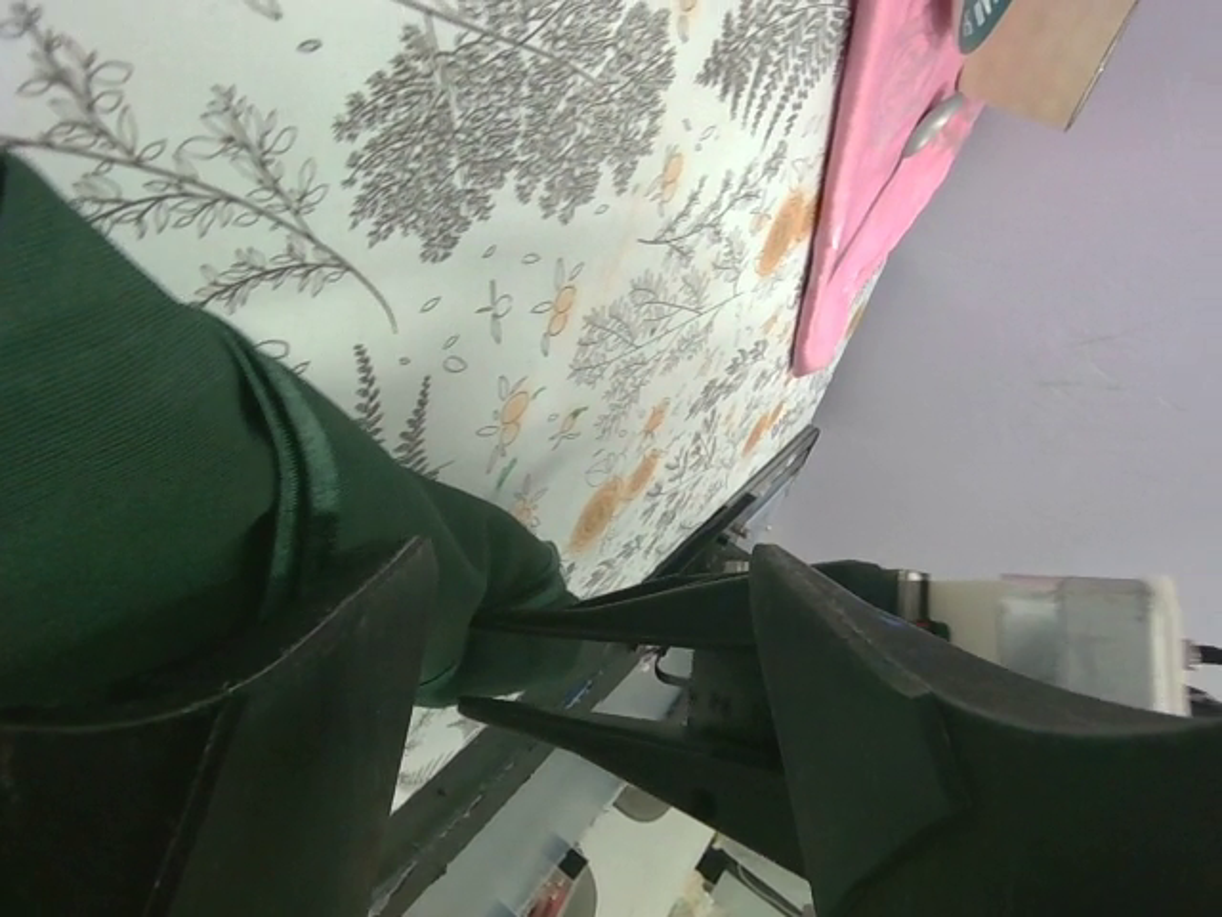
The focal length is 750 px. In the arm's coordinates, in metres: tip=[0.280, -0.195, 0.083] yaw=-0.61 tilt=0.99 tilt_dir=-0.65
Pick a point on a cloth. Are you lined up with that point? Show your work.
Cloth: pixel (184, 482)
Where the gripper would land, going straight down: (351, 418)
Error right in the picture: about -0.045 m
Error up in the picture: about 0.050 m (as if seen from straight overhead; perspective puts the point's pixel below the landing spot)
Picture right, in the arm's axes = (cos(yaw), sin(yaw)) = (cos(-0.61), sin(-0.61)) = (0.820, -0.573)
Picture up, in the arm's axes = (-sin(yaw), cos(yaw)) = (0.573, 0.820)
Move = error right * picture right + error up * picture up = -0.045 * (0.820, -0.573) + 0.050 * (0.573, 0.820) = (-0.008, 0.067) m
Target = tip + move = (0.280, -0.195) + (-0.008, 0.067) = (0.272, -0.128) m
Distance to move = sqrt((-0.008)^2 + 0.067^2) = 0.067 m
Lined up (within 0.02 m)? 0.067 >= 0.02, so no
